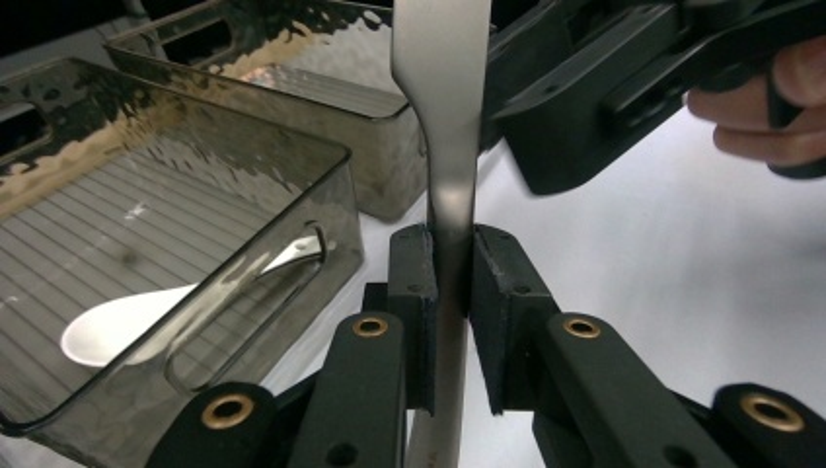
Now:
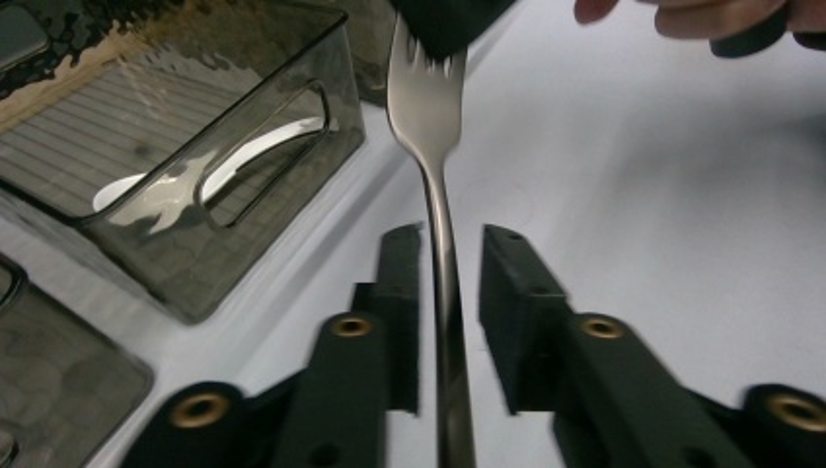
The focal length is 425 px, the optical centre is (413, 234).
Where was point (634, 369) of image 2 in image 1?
on the gripper
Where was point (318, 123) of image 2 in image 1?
[315, 246]
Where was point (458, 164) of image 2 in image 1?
hidden
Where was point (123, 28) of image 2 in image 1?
[129, 120]
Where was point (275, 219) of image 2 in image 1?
[260, 364]
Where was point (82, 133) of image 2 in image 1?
[71, 232]
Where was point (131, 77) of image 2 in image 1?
[131, 168]
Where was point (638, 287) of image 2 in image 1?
out of view
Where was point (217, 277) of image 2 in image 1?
hidden
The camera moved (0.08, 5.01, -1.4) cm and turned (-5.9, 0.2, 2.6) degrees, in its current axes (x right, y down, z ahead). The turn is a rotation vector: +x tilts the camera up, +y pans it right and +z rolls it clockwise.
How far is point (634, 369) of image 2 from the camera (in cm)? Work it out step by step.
Same point in image 1: it moves with the camera, so can't triangulate
Depth ≈ 6.0 cm
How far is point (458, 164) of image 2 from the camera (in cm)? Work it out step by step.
Same point in image 1: hidden, so can't triangulate
Depth ≈ 24.9 cm
